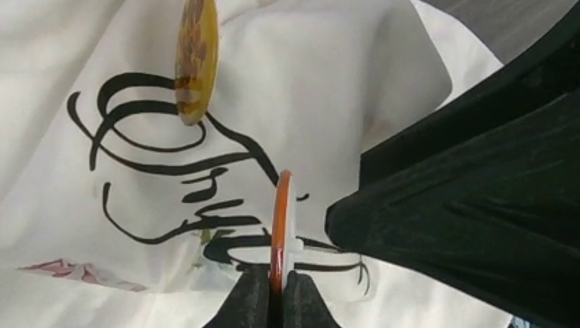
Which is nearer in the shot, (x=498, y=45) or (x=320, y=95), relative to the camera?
(x=320, y=95)

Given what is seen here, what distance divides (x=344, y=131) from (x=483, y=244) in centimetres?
6.2

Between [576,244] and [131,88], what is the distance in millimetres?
141

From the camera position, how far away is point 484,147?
15.2cm

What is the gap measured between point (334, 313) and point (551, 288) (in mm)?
147

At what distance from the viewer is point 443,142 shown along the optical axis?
0.179 meters

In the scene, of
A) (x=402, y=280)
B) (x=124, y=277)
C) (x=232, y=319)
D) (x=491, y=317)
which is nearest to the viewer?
(x=232, y=319)

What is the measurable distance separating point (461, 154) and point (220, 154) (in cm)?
8.2

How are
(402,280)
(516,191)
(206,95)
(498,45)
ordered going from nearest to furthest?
1. (516,191)
2. (206,95)
3. (402,280)
4. (498,45)

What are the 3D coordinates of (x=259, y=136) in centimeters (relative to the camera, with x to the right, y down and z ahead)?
(-1.1, -0.9, 20.2)

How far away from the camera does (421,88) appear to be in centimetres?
21.1

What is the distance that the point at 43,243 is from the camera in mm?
180

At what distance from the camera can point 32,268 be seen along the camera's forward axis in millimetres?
181

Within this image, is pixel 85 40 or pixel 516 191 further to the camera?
pixel 85 40

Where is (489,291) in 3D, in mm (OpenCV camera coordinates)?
(56, 36, 163)

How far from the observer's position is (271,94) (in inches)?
7.82

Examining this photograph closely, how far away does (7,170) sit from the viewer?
0.591ft

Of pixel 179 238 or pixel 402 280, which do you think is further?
pixel 402 280

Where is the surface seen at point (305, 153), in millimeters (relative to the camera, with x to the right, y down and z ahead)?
(5, -3, 203)

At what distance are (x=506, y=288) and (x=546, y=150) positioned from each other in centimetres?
4.2

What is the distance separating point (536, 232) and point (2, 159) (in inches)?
6.12

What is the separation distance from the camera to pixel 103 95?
19.2cm

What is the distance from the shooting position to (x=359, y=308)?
0.996 ft
